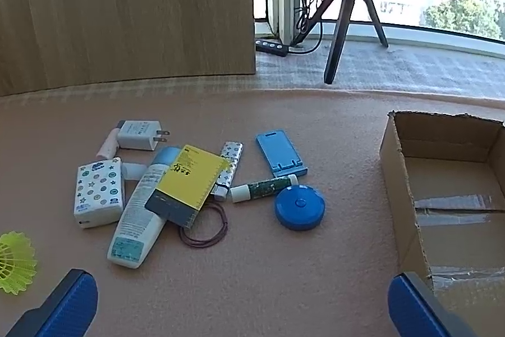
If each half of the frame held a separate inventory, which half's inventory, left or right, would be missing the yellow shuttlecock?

right

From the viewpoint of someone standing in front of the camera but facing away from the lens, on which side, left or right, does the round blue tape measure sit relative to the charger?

right

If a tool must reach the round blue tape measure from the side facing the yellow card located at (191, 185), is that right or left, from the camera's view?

left

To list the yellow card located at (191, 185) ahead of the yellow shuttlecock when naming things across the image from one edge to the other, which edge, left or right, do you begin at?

right

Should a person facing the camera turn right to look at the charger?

yes

